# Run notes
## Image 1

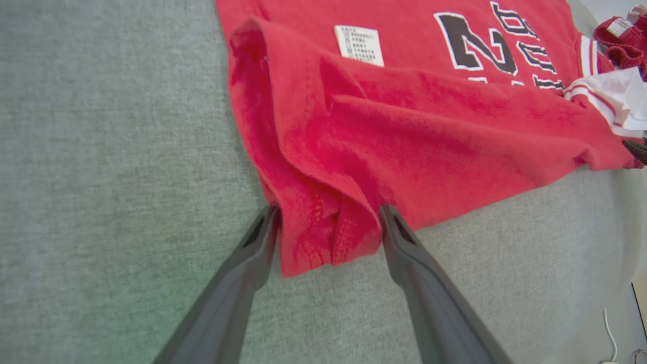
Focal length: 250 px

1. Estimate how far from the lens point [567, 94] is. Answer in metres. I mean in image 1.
0.203
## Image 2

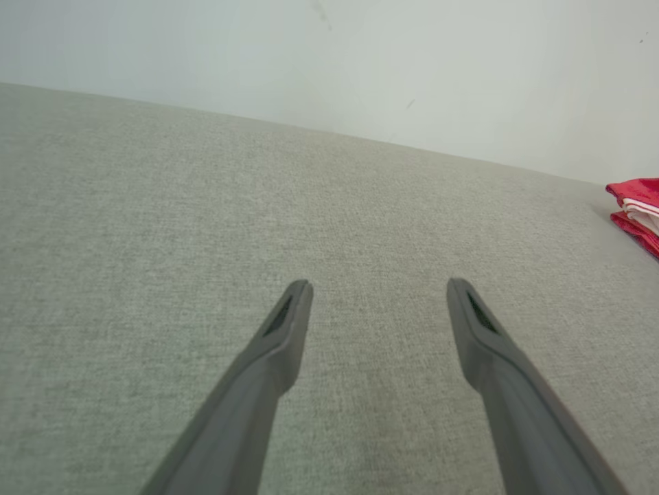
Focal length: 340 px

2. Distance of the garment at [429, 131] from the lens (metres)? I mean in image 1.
0.124
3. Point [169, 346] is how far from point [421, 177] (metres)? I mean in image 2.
0.225
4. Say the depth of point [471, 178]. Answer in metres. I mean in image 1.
0.138
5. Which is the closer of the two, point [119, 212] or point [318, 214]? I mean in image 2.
point [119, 212]
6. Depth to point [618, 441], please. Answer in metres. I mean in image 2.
0.133
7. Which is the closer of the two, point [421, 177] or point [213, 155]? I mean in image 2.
point [213, 155]
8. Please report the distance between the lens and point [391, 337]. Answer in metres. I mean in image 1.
0.107
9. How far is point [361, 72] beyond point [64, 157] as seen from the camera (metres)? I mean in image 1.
0.043
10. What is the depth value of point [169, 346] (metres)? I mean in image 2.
0.129
